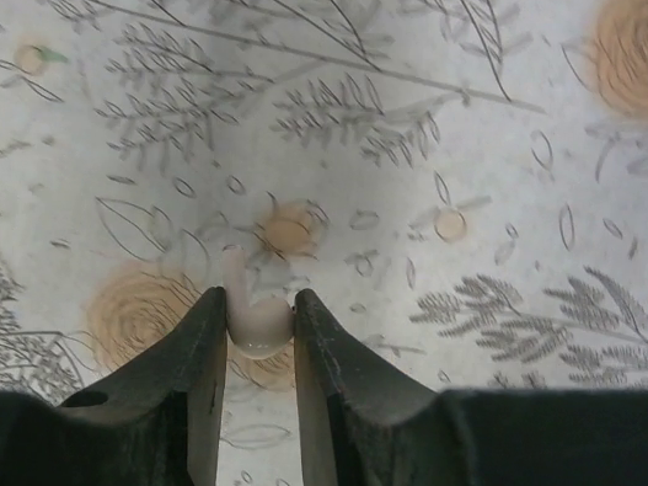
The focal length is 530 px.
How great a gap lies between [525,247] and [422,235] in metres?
0.03

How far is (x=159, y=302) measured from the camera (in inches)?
6.38

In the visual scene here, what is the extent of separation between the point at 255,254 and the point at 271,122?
0.04m

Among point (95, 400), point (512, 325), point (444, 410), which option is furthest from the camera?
point (512, 325)

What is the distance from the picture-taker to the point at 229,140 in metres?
0.15

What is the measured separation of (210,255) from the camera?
6.31 inches

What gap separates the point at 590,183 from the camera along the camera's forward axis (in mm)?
165

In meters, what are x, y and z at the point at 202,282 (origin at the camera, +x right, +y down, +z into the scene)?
(-0.038, 0.012, 0.162)

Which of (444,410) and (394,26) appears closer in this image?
(444,410)

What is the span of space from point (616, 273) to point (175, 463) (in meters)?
0.15

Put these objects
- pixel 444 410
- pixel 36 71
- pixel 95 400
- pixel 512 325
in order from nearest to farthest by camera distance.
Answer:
pixel 444 410
pixel 95 400
pixel 36 71
pixel 512 325

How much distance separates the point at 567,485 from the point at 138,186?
0.14 meters

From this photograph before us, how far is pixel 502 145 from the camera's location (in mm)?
161

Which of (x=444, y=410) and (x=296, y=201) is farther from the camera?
(x=296, y=201)

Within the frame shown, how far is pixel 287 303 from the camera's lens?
0.500 feet

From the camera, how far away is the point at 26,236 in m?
0.15

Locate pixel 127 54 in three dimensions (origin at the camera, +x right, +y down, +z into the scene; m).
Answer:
(-0.056, -0.054, 0.146)

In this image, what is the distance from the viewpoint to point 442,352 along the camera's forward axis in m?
0.17

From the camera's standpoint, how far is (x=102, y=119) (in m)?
0.15

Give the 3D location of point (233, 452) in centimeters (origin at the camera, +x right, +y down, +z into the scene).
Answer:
(-3.0, 6.9, 17.5)

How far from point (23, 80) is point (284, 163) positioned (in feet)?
0.26

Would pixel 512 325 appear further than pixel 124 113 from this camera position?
Yes

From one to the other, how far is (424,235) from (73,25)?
4.71 inches
